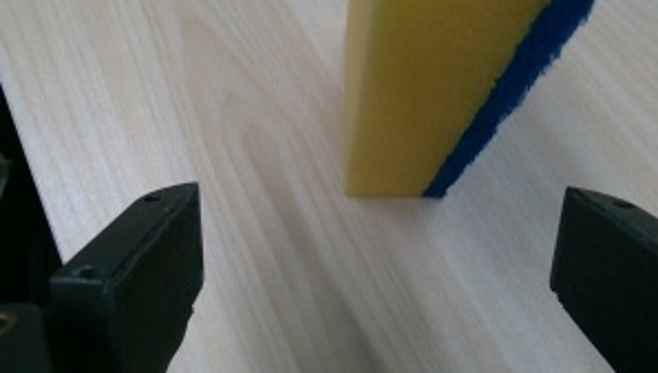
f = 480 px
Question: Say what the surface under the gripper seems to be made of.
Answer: It seems to be made of light wood or a wood-look laminate.

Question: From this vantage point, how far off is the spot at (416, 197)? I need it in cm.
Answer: about 15.7 cm

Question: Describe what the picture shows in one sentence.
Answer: A yellow sponge with a dark blue scouring side stands on a light wood-grain surface, with two black gripper fingers in the foreground.

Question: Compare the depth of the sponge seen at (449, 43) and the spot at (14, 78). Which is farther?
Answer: the spot at (14, 78)

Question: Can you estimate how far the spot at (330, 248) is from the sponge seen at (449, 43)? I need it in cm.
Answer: about 8.8 cm

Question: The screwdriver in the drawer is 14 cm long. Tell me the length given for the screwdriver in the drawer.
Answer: The screwdriver in the drawer is 14 cm long.

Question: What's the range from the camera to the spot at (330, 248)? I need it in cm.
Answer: about 15.3 cm

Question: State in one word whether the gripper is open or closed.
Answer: Open

